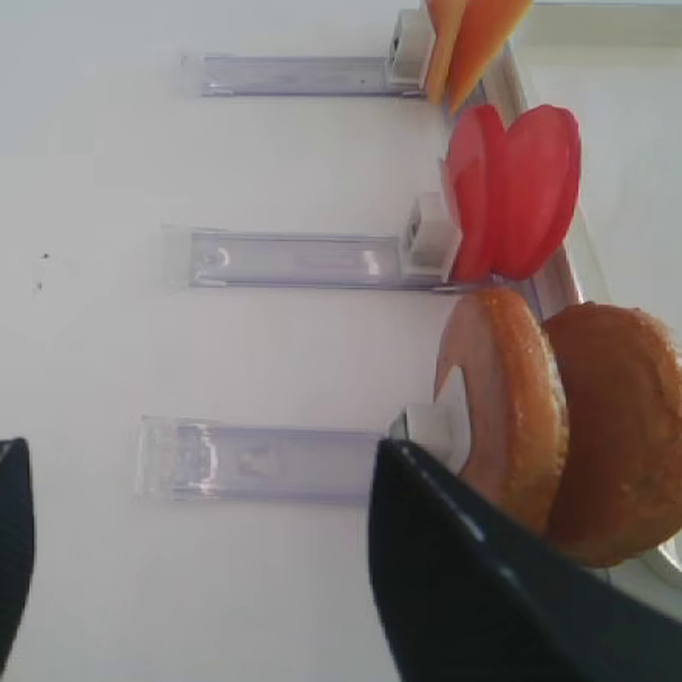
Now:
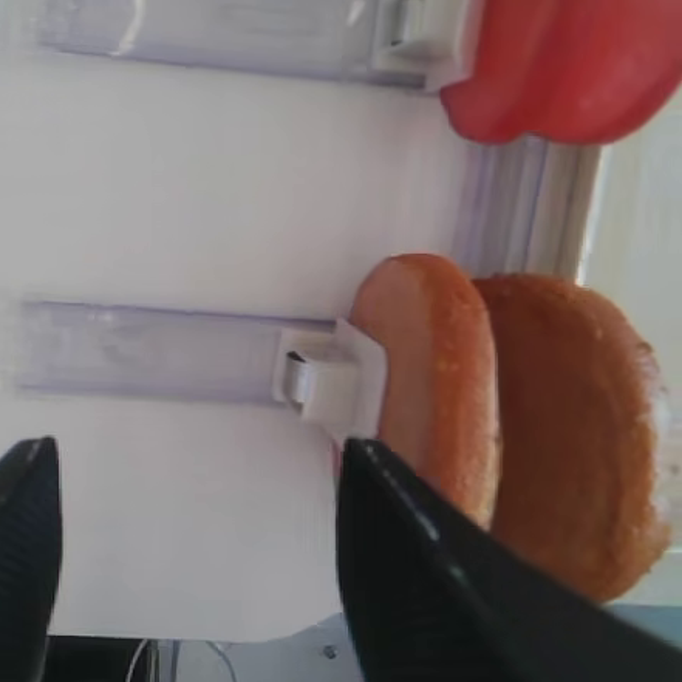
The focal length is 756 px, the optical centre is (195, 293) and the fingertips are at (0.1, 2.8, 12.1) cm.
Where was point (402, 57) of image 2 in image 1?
[422, 265]
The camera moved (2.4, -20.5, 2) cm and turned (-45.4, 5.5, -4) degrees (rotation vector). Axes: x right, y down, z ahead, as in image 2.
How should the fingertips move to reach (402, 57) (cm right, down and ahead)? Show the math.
In image 1: (422, 265)
Lens distortion: small
With the camera's turn undone = (422, 265) rotated by (45.4, -5.5, 4) degrees = (454, -491)
Shift in y = -491 − 57 = -548 px
Pixels from centre = -491 − 293 = -784 px
Depth = (focal length × move down − pixels from centre × move ahead) ÷ shift = (756 × (-20.5) − (-784) × 2) ÷ (-548) = (-15498 − (-1568)) ÷ (-548) = -13930 ÷ (-548) = 25.4 cm
Right of the camera = (x − centre x) × depth ÷ focal length = (402 − 195) × 25.4 ÷ 756 = 7.0 cm
Down from the camera = (y − centre y) × depth ÷ focal length = (57 − 293) × 25.4 ÷ 756 = -7.9 cm
From the fingertips = (right, down, depth) − fingertips = (7.0, -7.9, 25.4) − (0.1, 2.8, 12.1) = (6.9, -10.7, 13.3) cm
Would the fingertips close on that exact spot? no
